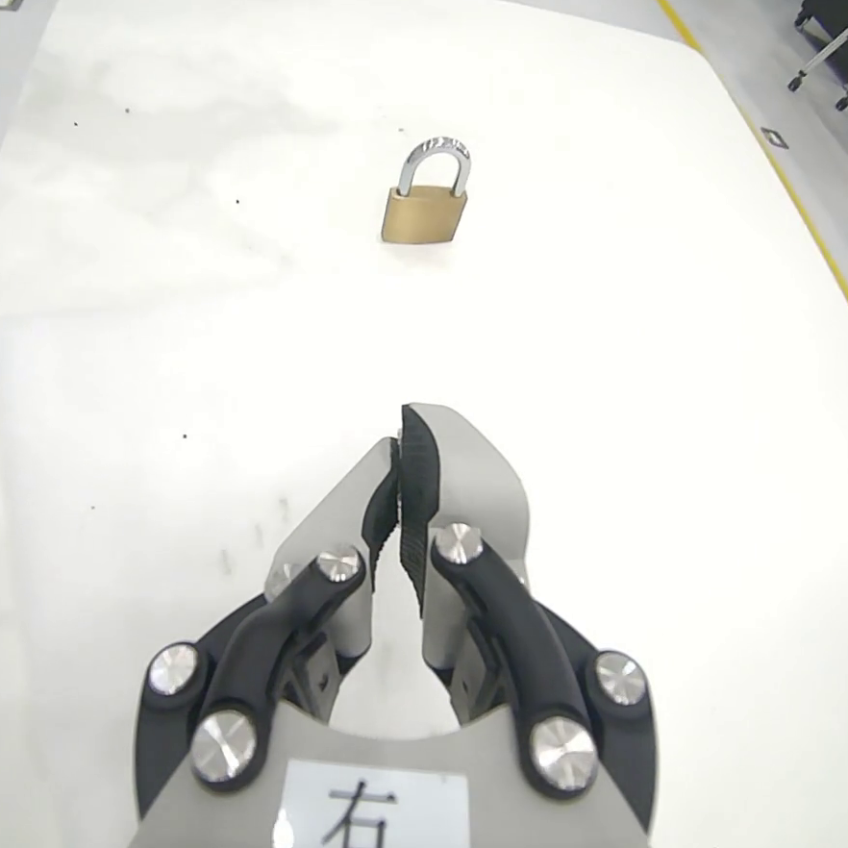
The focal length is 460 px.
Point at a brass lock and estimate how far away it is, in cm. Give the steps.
Location: (419, 213)
Edges: (418, 244), (438, 138)
Size in the image = √((438 - 418)² + (244 - 138)²) = 108 px
True size ≈ 6.0 cm
Depth = focal length × true size / size in the image = 460 × 6.0 / 108 = 25.6 cm
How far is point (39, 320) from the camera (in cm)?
22.4
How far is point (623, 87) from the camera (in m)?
0.380
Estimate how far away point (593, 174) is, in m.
0.329
